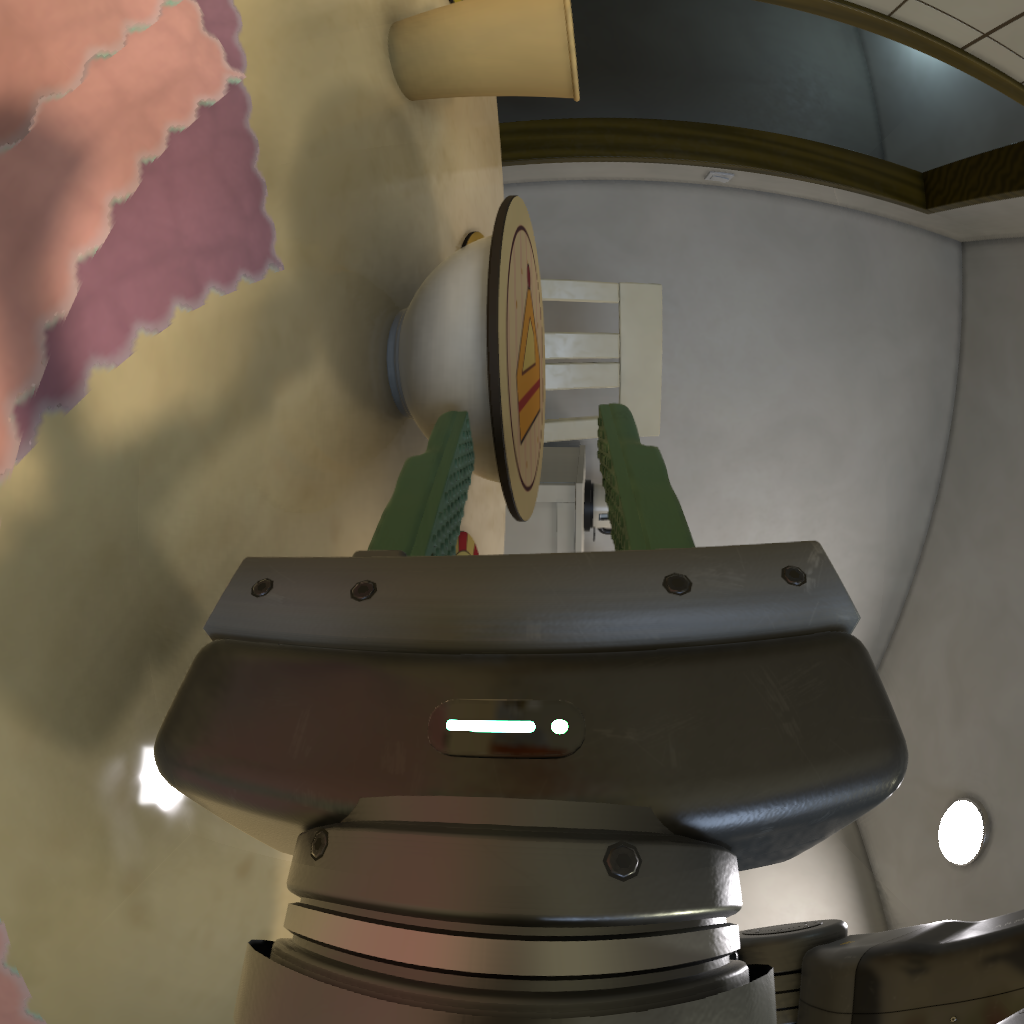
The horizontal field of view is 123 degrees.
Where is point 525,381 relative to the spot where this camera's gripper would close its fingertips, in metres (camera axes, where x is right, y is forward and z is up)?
(-0.002, 0.048, 0.031)

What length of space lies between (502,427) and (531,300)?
103 mm

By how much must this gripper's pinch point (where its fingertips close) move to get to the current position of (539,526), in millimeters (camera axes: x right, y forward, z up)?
(77, 1306, -72)

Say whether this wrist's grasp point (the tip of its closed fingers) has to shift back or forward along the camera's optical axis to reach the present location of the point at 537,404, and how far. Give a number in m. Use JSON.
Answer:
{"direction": "forward", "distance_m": 0.096}

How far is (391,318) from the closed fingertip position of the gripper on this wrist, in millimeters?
101

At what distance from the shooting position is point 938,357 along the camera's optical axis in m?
1.35

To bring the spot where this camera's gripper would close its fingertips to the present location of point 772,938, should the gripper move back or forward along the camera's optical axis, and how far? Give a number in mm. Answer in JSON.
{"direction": "forward", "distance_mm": 57}

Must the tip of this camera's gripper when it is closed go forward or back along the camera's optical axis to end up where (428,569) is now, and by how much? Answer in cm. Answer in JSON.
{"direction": "back", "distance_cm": 8.3}

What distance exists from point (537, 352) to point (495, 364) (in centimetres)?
11.3

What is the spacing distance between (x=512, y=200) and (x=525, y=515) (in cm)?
13.9

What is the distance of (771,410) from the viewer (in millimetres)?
1601

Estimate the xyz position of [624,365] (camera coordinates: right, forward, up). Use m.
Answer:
(0.228, 0.916, 0.297)

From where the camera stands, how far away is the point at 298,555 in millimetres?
144

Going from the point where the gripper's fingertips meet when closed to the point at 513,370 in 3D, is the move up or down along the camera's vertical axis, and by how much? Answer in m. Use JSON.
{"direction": "up", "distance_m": 0.027}

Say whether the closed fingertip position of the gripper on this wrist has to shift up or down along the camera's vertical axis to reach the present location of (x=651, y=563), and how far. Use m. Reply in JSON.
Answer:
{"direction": "down", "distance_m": 0.036}

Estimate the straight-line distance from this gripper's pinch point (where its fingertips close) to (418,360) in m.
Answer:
0.06

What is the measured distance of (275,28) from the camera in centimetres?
8.1

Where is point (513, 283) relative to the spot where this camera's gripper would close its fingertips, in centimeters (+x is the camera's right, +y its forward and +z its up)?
(-0.7, 1.0, 6.2)

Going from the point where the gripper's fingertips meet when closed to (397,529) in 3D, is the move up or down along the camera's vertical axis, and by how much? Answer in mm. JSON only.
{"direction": "down", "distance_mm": 31}

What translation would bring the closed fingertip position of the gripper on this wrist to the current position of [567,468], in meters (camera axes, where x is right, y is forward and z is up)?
(0.173, 1.376, 0.114)
